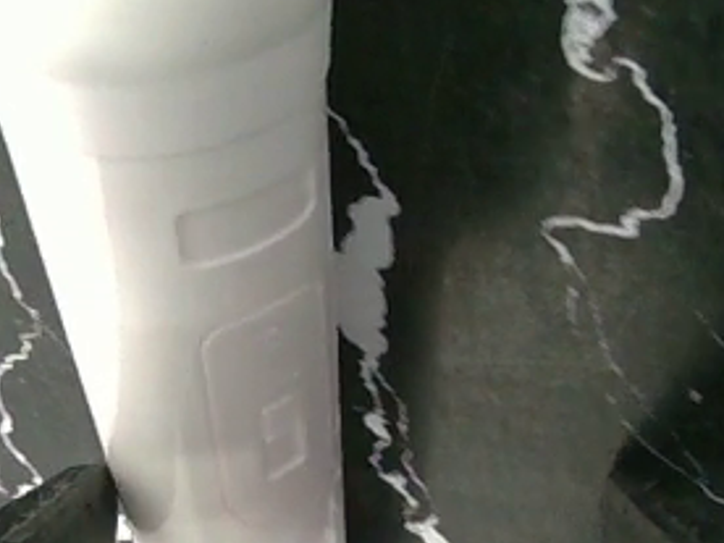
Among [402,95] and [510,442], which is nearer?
[402,95]

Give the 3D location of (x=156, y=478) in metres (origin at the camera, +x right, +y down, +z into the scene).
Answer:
(-0.027, 0.027, 0.132)

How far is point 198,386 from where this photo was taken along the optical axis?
0.121 meters

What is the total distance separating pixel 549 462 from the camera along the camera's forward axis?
15.1cm

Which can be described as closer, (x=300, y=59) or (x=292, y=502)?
(x=300, y=59)

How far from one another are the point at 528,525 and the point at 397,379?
32 millimetres

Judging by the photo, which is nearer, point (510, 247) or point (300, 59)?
point (300, 59)

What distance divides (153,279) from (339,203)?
3.8cm

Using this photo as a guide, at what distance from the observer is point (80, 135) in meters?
0.100

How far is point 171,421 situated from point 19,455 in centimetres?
10.7

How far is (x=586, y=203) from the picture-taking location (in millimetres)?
125

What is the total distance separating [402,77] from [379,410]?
0.056m

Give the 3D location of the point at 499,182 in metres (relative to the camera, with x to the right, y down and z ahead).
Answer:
(0.017, -0.011, 0.129)

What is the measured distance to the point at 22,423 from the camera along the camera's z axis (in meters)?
0.210

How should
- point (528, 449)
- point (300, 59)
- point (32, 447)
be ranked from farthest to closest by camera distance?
point (32, 447) > point (528, 449) > point (300, 59)

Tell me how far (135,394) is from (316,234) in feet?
0.096

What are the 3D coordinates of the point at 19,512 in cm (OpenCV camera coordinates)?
(-4.1, 2.9, 12.0)

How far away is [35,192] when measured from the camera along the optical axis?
0.110m

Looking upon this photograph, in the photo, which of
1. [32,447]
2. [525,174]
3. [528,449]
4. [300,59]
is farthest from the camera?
[32,447]

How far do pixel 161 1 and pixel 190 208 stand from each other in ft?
0.079

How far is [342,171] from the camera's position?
0.456ft

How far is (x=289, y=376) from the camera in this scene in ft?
0.417

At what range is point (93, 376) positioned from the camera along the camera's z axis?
126 mm
